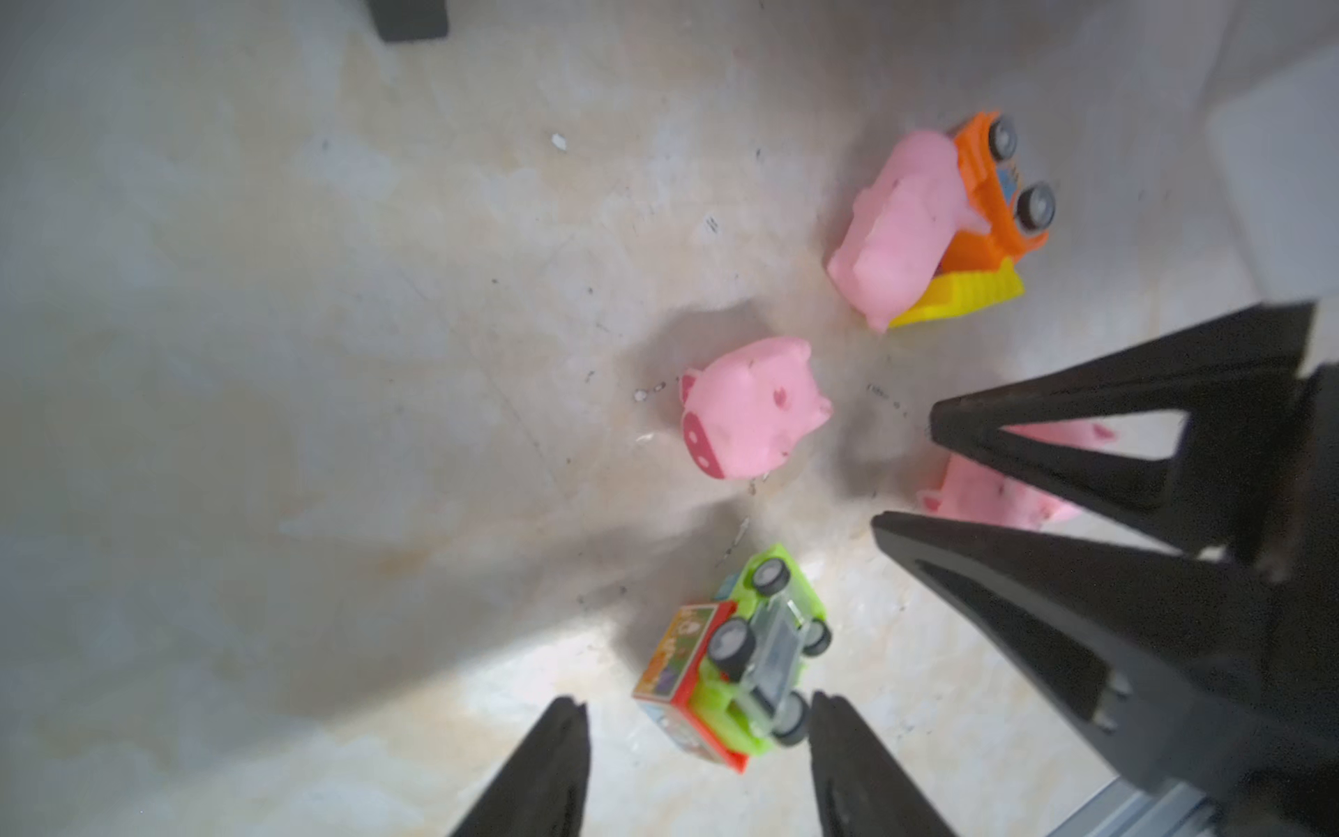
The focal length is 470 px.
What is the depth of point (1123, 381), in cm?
10.8
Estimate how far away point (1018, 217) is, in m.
0.139
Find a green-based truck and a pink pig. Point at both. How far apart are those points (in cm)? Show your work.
Green-based truck: pixel (740, 660), depth: about 10.7 cm
Pink pig: pixel (754, 409), depth: about 11.6 cm
Difference in the image plane: about 5.4 cm
Depth difference = 11.6 - 10.7 = 0.9 cm
Straight-line distance = sqrt(difference in the image plane^2 + depth difference^2) = sqrt(5.4^2 + 0.9^2) = 5.5 cm
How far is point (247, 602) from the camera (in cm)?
10.2
